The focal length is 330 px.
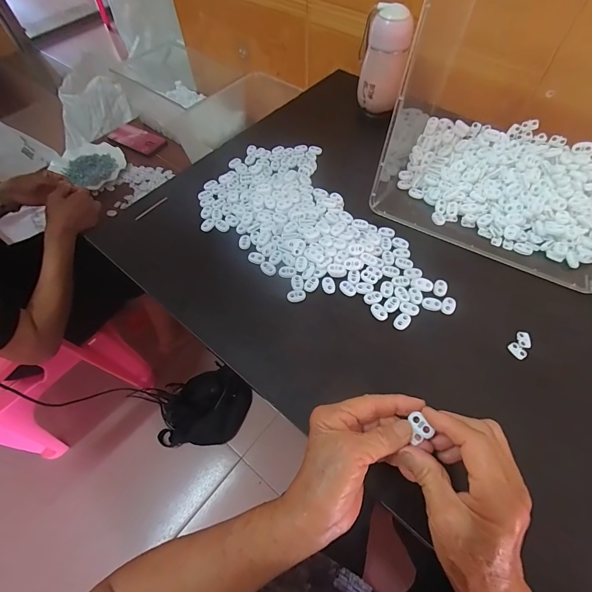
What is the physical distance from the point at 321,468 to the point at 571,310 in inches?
14.28

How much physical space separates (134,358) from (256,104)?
839mm

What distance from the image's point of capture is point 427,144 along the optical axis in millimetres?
490

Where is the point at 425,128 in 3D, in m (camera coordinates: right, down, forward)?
(0.191, -0.248, 0.490)

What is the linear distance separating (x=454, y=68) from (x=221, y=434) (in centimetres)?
106.8

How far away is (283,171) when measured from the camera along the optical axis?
0.525 m

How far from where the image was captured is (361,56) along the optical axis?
0.566m

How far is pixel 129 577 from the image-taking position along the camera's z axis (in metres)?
0.281

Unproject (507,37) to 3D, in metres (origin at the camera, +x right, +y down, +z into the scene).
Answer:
(0.310, -0.378, 0.485)

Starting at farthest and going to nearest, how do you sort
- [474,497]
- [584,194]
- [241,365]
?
1. [584,194]
2. [241,365]
3. [474,497]

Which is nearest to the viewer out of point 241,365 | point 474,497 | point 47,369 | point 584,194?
point 474,497

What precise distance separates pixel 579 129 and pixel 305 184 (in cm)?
41.0

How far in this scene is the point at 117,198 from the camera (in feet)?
2.724

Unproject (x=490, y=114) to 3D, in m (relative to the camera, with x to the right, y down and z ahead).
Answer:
(0.322, -0.300, 0.549)

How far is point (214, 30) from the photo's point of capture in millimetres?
892

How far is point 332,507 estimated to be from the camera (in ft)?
0.785

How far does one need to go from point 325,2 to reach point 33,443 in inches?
53.92

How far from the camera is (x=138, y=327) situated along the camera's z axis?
1008mm

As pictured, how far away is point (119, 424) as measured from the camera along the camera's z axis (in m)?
1.103

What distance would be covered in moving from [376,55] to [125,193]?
2.126ft

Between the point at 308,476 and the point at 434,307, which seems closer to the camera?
the point at 308,476

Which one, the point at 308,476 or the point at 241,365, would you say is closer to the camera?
the point at 308,476

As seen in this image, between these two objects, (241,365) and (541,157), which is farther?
(541,157)
